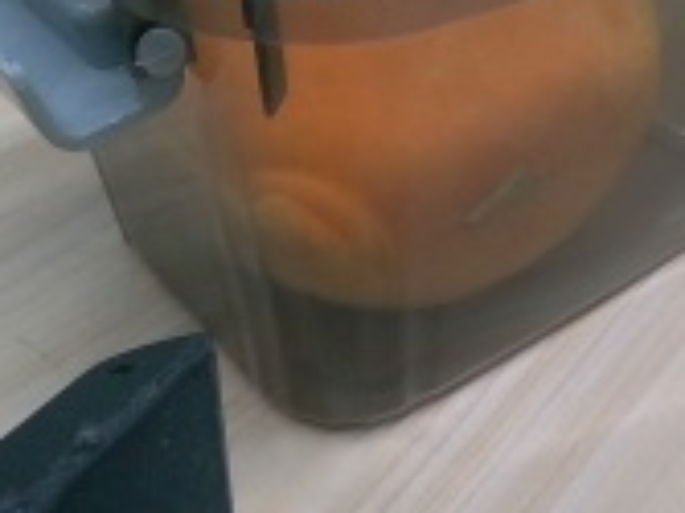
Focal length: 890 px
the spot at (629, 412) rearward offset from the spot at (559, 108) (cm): 3.7
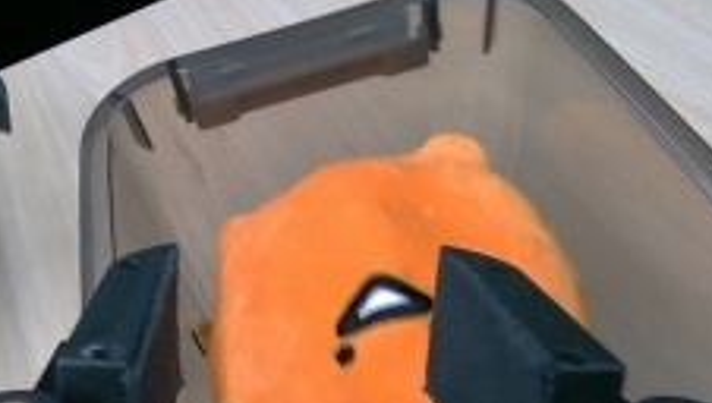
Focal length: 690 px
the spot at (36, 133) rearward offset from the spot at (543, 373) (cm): 35.1
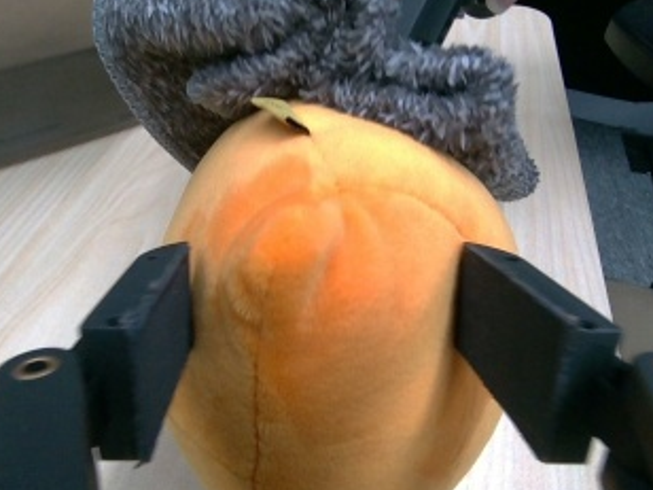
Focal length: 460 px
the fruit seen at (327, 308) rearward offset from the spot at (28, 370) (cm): 2.2
